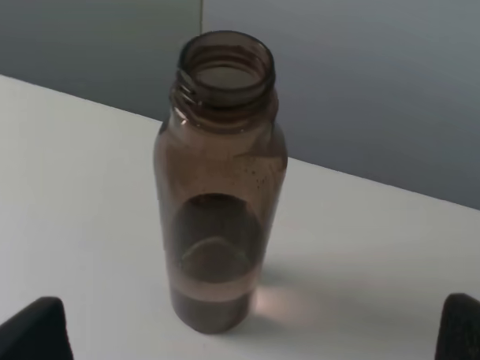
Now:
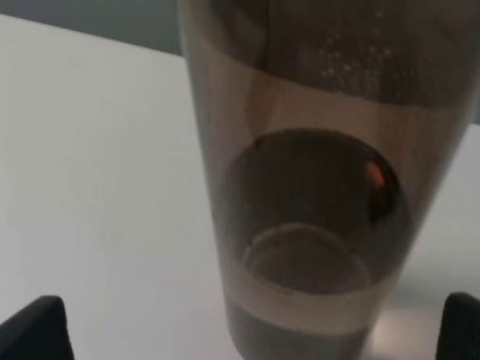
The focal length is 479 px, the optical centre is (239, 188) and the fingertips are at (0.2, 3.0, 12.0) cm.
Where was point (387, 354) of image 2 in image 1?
[264, 313]
